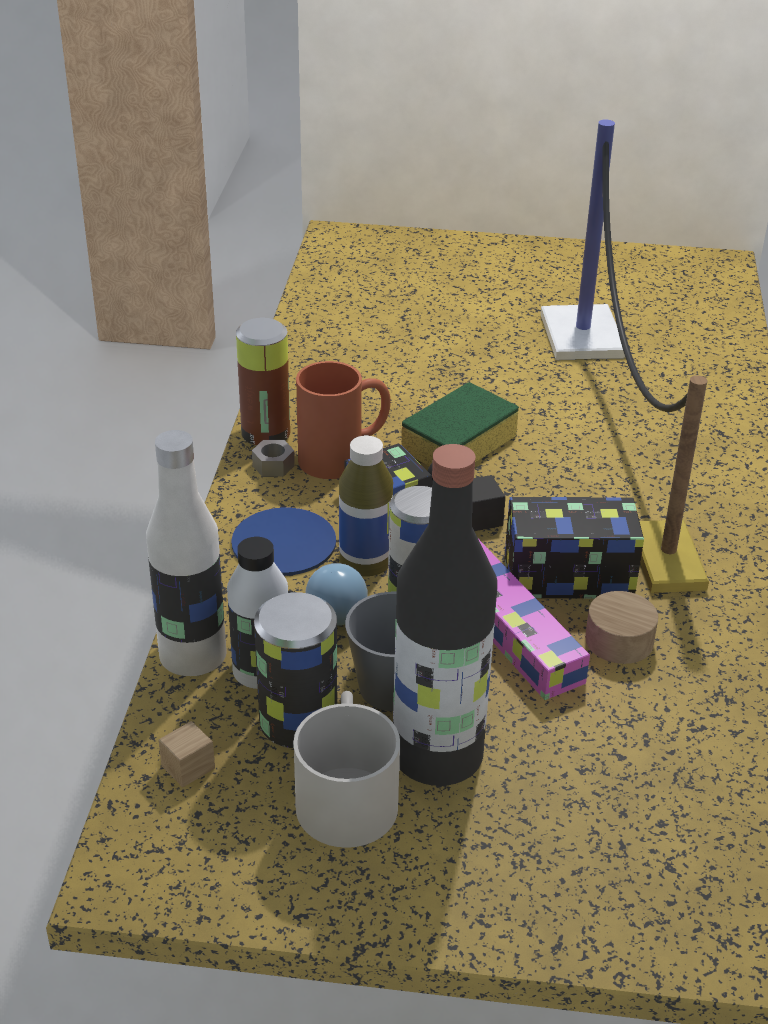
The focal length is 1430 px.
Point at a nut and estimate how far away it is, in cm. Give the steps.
Position in the image: (273, 458)
Edge pixels: (252, 458), (293, 458)
Size in pixels = 293 − 252 = 41 px
Physical size ≈ 4.3 cm
Distance = focal length × physical size / size in pixels = 1430 × 4.3 / 41 = 150.0 cm
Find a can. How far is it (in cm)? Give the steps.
Position in the image: (263, 380)
Edge pixels: (261, 318), (265, 439)
Size in pixels = √((265 − 261)² + (439 − 318)²) = 121 px
Physical size ≈ 13.0 cm
Distance = focal length × physical size / size in pixels = 1430 × 13.0 / 121 = 153.6 cm
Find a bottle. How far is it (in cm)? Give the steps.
Position in the image: (444, 633)
Edge pixels: (396, 612), (494, 617)
Size in pixels = √((494 − 396)² + (617 − 612)²) = 98 px
Physical size ≈ 7.4 cm
Distance = focal length × physical size / size in pixels = 1430 × 7.4 / 98 = 108.0 cm
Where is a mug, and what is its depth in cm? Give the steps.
Position in the image: (346, 755)
Edge pixels: (347, 691), (347, 847)
Size in pixels = 847 − 691 = 156 px
Physical size ≈ 12.3 cm
Distance = focal length × physical size / size in pixels = 1430 × 12.3 / 156 = 112.8 cm
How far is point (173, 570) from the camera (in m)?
1.182
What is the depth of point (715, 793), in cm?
115.7
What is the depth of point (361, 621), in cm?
122.9
